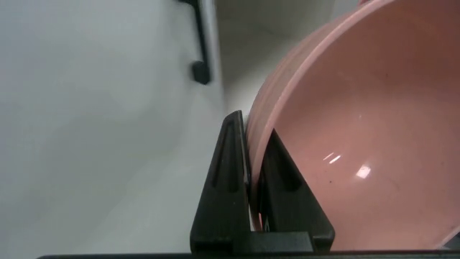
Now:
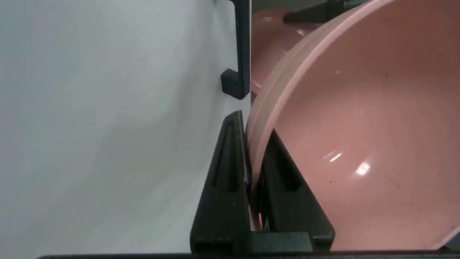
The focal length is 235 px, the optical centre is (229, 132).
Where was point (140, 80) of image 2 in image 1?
[116, 61]
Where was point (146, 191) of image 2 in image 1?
[125, 161]
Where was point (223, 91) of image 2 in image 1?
[195, 79]
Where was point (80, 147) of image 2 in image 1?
[68, 109]
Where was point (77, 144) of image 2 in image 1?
[65, 105]
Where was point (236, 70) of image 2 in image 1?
[201, 60]
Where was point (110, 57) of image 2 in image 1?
[92, 41]
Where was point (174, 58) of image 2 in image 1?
[145, 47]
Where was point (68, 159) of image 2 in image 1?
[58, 117]
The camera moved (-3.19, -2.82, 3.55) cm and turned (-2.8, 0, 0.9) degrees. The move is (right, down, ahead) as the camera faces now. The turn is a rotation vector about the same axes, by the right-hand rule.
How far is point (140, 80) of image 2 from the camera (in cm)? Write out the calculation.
Match in image 1: (116, 61)
Lens distortion: small
Corrected for the turn = (116, 61) rotated by (2.8, 0, -0.9) degrees = (113, 50)
Shift in y = 50 - 80 = -30 px
Pixels from centre = 50 - 132 = -82 px
Depth = (focal length * move down - pixels from centre * move ahead) / shift = (235 * (-2.82) - (-82) * 3.55) / (-30) = (-662.7 - (-291.1)) / (-30) = -371.6 / (-30) = 12.4 cm
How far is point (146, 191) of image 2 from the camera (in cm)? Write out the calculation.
Match in image 1: (125, 161)
Lens distortion: small
Corrected for the turn = (125, 161) rotated by (2.8, 0, -0.9) degrees = (126, 151)
Shift in y = 151 - 191 = -40 px
Pixels from centre = 151 - 132 = 19 px
Depth = (focal length * move down - pixels from centre * move ahead) / shift = (235 * (-2.82) - 19 * 3.55) / (-40) = (-662.7 - 67.45) / (-40) = -730.15 / (-40) = 18.3 cm
